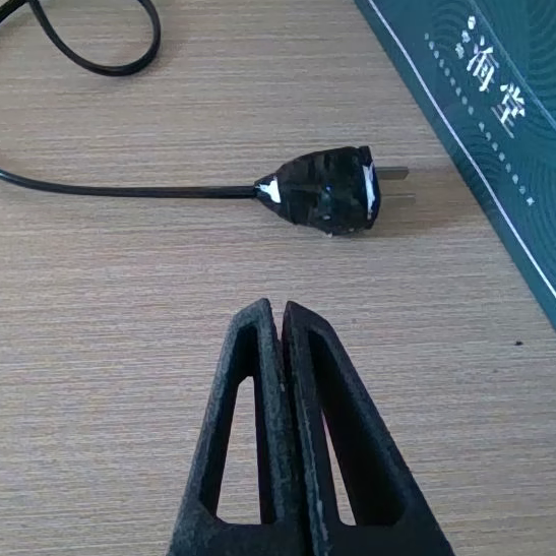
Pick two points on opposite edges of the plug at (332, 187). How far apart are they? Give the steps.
Real size ≈ 3.0 cm
Edges: (326, 150), (341, 234)
Apparent size = √((341 − 326)² + (234 − 150)²) = 85 px
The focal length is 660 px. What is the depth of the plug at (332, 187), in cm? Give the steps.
Distance = focal length × real size / apparent size = 660 × 3.0 / 85 = 23.3 cm
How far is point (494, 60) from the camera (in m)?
0.219
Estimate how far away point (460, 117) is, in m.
0.245
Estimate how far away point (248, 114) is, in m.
0.265
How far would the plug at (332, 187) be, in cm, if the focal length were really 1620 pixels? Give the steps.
Distance = focal length × real size / apparent size = 1620 × 3.0 / 85 = 57.2 cm
